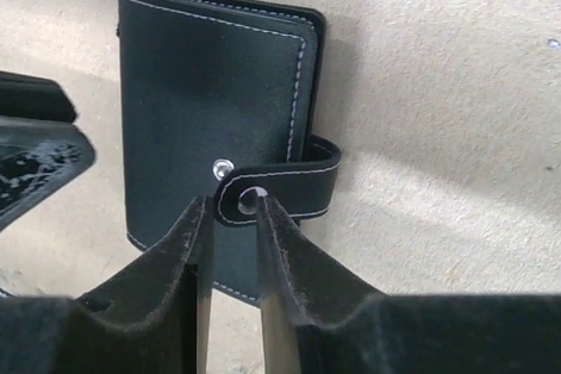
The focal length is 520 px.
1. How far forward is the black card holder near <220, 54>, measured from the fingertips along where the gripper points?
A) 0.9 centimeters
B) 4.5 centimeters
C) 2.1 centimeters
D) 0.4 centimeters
B) 4.5 centimeters
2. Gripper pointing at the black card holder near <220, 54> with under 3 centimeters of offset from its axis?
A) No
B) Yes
B) Yes
